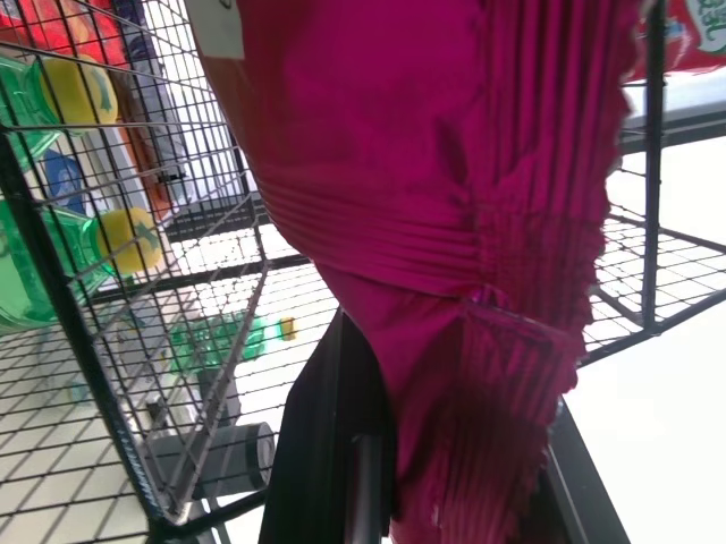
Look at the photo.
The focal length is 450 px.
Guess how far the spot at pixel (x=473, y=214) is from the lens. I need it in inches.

2.4 inches or so.

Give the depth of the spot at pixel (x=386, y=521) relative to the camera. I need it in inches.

I'd estimate 2.5 inches.

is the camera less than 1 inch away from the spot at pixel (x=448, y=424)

nope

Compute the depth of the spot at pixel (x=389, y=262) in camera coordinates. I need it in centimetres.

6.6 centimetres.

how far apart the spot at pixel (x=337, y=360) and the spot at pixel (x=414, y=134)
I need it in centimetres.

Around 3.6 centimetres, point to point.

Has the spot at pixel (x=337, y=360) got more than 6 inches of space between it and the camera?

nope

